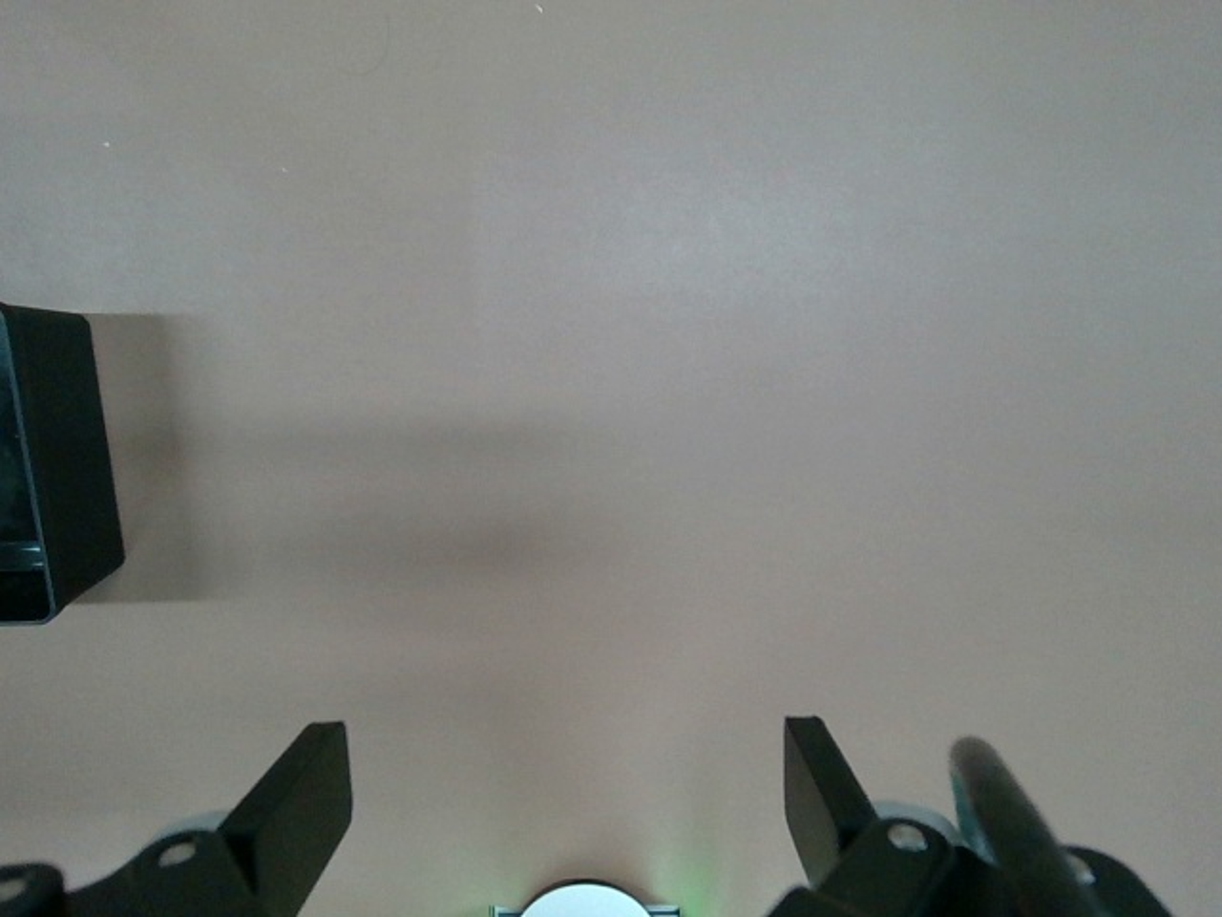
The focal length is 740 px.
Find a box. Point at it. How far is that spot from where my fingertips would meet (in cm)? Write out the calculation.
Where the fingertips would meet: at (567, 730), depth ≈ 16.4 cm
Box: at (48, 467), depth ≈ 54.5 cm
Forward = object depth − fingertip depth = 54.5 − 16.4 = 38.1 cm
Right of the fingertips ≈ -41.2 cm
Down from the fingertips ≈ -5.6 cm
Straight-line distance = √(forward² + right² + down²) = √(38.1² + (-41.2)² + (-5.6)²) = 56.4 cm
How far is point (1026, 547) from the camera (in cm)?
66.9
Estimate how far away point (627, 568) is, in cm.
66.8
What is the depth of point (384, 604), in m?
0.67
